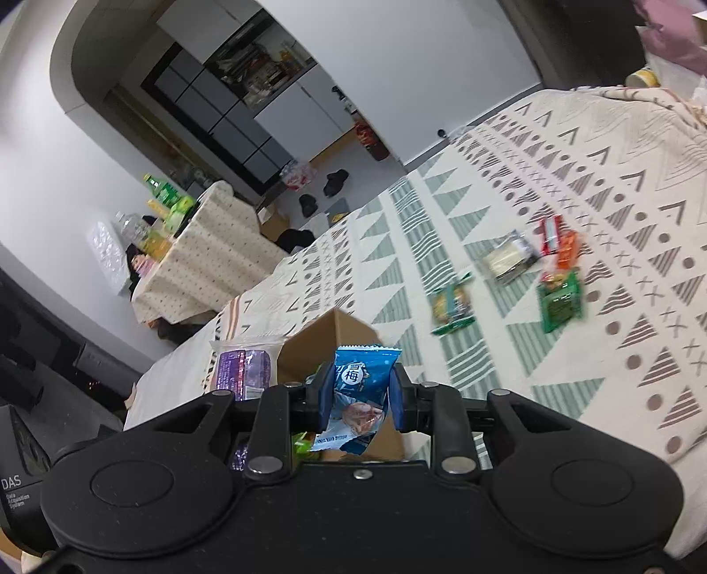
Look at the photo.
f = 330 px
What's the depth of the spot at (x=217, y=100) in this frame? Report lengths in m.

2.64 metres.

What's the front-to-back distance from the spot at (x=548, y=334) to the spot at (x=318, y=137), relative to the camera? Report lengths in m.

2.28 metres.

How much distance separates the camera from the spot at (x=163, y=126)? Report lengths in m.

2.68 metres.

